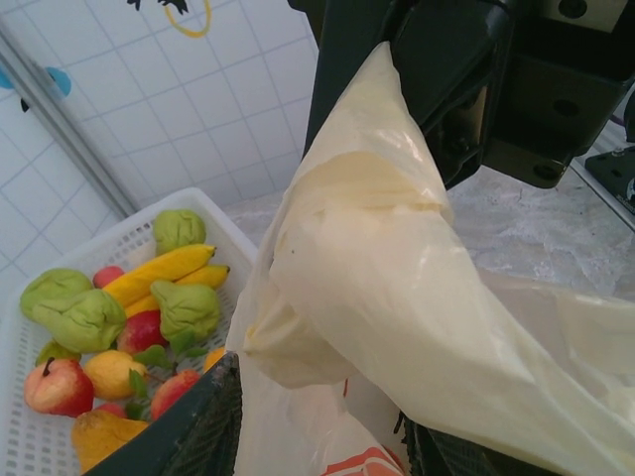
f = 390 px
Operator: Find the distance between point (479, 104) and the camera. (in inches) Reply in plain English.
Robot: Point (479, 104) appears at a camera distance of 4.0 inches.
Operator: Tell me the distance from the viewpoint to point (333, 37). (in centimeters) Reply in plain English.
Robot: The range from the camera to point (333, 37) is 10.0 centimeters.
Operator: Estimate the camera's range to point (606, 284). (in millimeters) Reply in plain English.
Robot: Relative to the camera, point (606, 284) sits at a depth of 352 millimeters.
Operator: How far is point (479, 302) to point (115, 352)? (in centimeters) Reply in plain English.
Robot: In the real scene, point (479, 302) and point (115, 352) are separated by 43.5 centimeters, point to point.
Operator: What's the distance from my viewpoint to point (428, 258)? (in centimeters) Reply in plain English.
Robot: Measured from the camera, point (428, 258) is 6.8 centimeters away.
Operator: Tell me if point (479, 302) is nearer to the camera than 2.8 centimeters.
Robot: no
